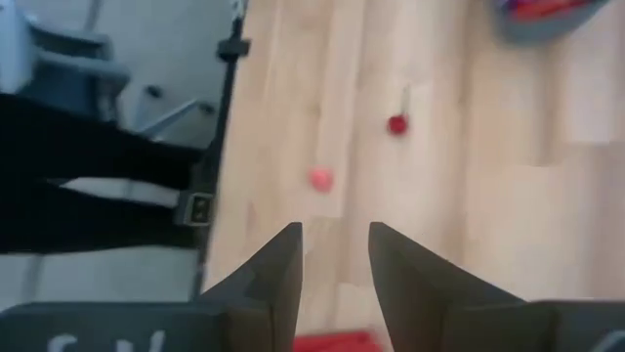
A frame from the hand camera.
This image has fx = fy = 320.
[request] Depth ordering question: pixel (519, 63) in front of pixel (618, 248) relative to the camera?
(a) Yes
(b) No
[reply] (b) No
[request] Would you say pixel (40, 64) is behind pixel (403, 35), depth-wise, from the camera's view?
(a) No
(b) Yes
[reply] (b) Yes
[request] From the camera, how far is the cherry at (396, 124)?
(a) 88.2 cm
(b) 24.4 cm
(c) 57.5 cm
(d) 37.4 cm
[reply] (d) 37.4 cm
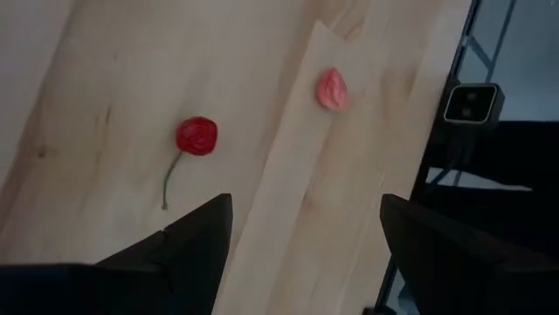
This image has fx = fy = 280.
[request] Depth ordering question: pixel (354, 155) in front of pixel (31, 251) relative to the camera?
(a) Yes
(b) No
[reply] (b) No
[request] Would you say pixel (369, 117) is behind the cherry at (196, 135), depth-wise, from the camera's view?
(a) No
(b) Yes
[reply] (b) Yes
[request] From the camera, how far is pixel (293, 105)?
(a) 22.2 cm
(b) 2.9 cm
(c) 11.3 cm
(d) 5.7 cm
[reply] (a) 22.2 cm
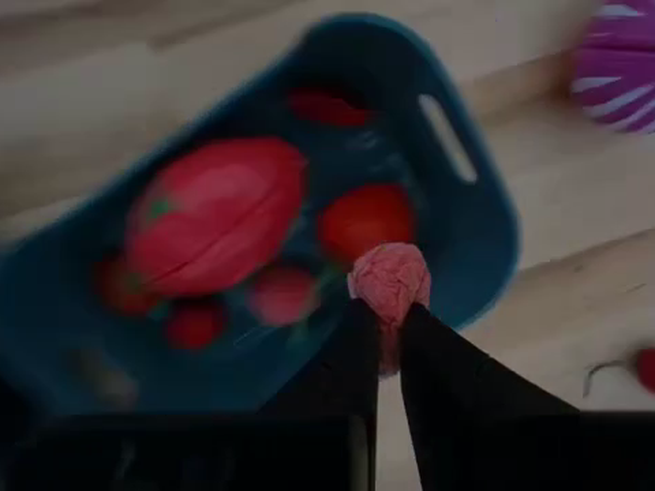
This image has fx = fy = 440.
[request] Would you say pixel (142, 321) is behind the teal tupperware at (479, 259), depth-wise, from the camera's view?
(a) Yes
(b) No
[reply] (a) Yes
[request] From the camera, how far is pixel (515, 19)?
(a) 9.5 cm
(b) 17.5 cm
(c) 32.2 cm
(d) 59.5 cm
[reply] (b) 17.5 cm
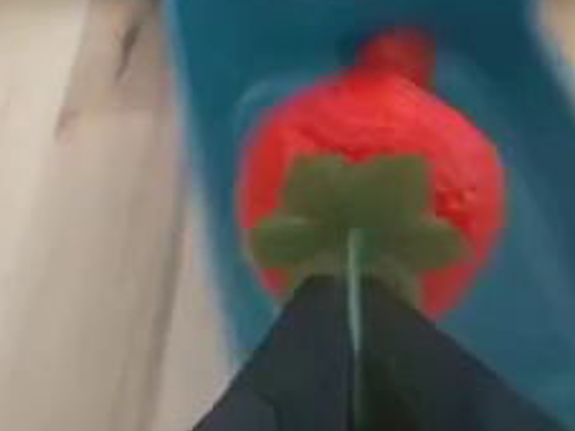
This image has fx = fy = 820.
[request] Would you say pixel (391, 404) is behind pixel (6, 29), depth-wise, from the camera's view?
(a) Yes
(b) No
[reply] (b) No
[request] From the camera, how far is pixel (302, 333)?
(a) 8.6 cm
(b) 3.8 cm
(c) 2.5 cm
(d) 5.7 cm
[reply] (a) 8.6 cm
